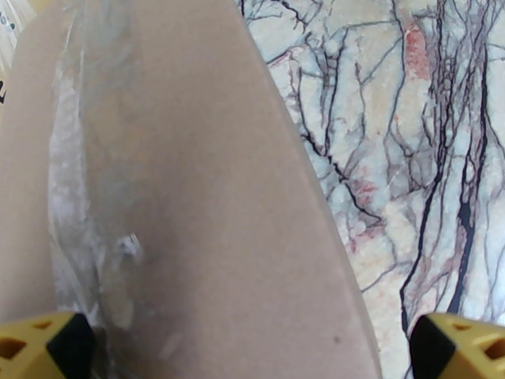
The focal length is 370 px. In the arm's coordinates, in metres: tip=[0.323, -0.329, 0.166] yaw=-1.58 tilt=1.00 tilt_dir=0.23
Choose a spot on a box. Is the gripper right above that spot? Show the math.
Box: at (196, 216)
Going straight down, the gripper lands at: (232, 327)
Error right in the image ≈ -0.004 m
Error up in the image ≈ 0.028 m
Image right, in the arm's axes = (cos(yaw), sin(yaw)) = (cos(-1.58), sin(-1.58)) = (-0.009, -1.000)
Image up, in the arm's axes = (-sin(yaw), cos(yaw)) = (1.000, -0.009)
Move = error right × image right + error up × image up = -0.004 × (-0.009, -1.000) + 0.028 × (1.000, -0.009) = (0.028, 0.004) m
Goal = tip + move = (0.323, -0.329) + (0.028, 0.004) = (0.351, -0.325) m
Length of the move = √(0.028² + 0.004²) = 0.028 m
Lined up (within 0.02 m)? 0.028 ≥ 0.02, so no
